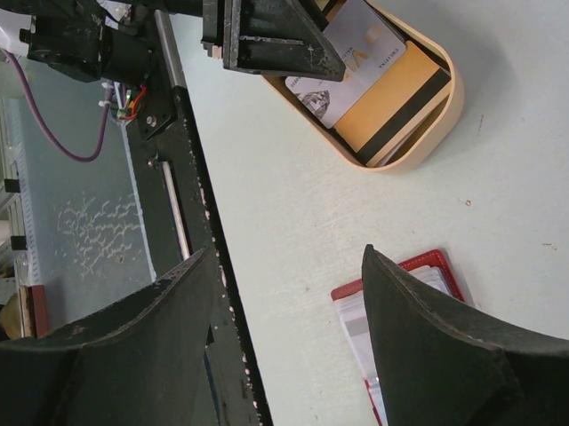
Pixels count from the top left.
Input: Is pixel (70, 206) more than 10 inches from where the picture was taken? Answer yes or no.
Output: Yes
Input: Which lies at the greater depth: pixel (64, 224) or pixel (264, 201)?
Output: pixel (64, 224)
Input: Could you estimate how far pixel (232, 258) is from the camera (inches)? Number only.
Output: 16.7
